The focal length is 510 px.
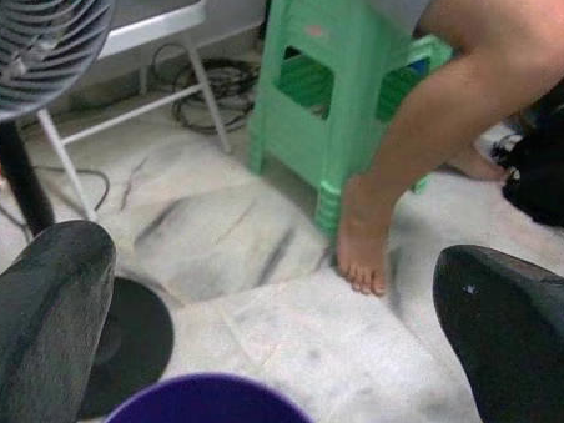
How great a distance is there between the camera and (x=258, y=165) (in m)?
1.23

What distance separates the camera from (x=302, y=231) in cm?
113.1

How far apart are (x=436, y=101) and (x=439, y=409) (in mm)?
505

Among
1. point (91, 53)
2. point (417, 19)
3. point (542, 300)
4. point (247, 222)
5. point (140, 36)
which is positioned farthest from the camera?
point (247, 222)

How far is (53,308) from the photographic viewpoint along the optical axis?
0.219ft

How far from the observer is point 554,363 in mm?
70

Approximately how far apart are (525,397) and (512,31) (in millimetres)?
699

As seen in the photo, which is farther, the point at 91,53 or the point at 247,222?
the point at 247,222

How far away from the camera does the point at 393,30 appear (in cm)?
86.6

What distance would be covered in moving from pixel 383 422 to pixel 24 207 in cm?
64.5

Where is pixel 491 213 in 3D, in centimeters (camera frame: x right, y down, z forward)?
(49.0, 0.7, 123.3)

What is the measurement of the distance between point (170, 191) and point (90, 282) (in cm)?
112.5

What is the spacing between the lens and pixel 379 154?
2.879 ft

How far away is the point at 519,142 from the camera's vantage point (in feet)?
4.08

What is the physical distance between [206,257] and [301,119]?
0.35 metres

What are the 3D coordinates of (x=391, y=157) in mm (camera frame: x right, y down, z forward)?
(178, -87, 852)

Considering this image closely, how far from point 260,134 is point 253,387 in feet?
2.42

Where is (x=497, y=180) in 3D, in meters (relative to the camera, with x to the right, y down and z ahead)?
(0.539, -0.077, 1.320)

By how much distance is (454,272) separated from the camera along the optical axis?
9.7 cm

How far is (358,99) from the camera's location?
0.94 metres

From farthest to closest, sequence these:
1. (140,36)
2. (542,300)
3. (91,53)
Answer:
(140,36) → (91,53) → (542,300)

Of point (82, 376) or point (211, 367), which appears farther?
point (211, 367)

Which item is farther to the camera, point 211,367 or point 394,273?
point 394,273
